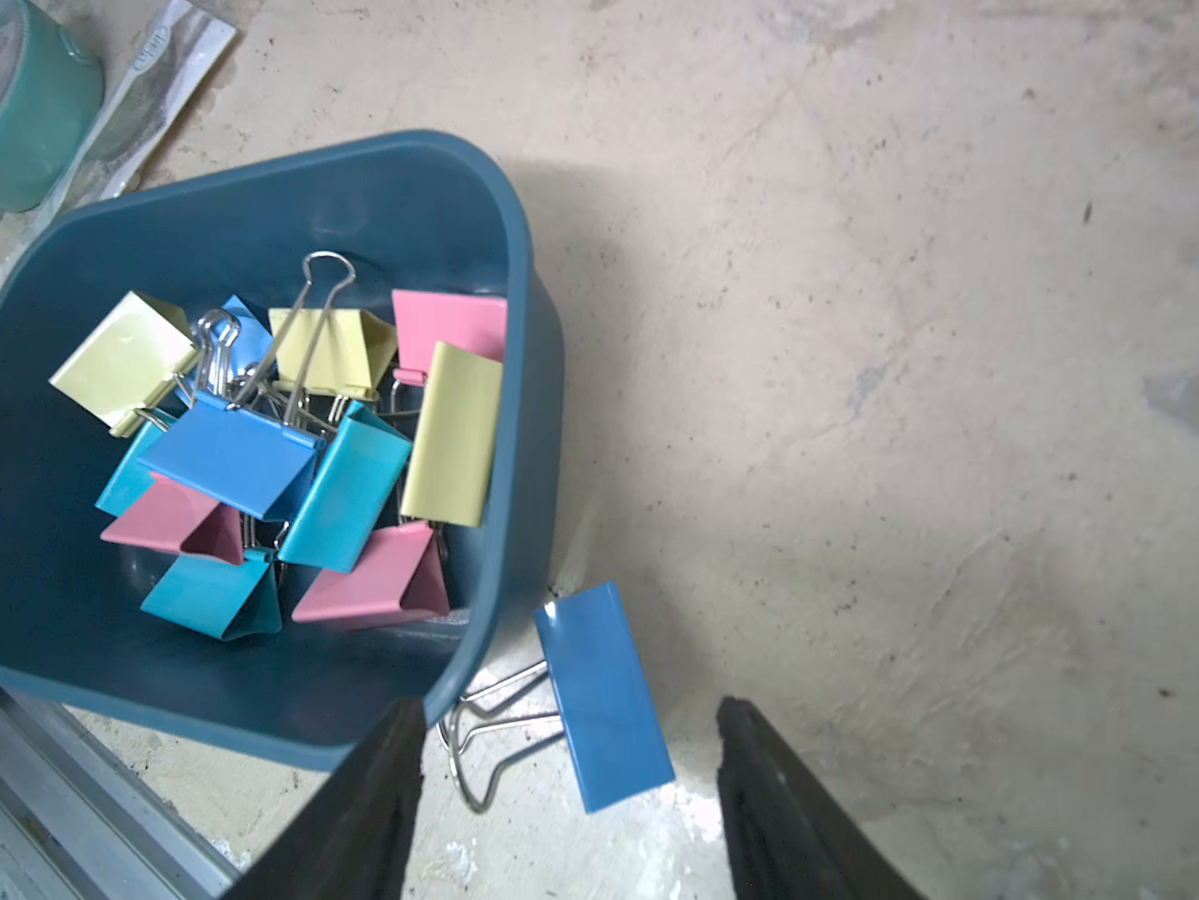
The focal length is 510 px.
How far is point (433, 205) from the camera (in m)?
0.170
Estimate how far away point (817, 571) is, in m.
0.152
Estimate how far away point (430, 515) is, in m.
0.149
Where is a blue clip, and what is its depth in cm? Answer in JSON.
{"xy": [366, 457], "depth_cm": 17.1}
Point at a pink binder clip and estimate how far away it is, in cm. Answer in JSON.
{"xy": [391, 592], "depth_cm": 16.5}
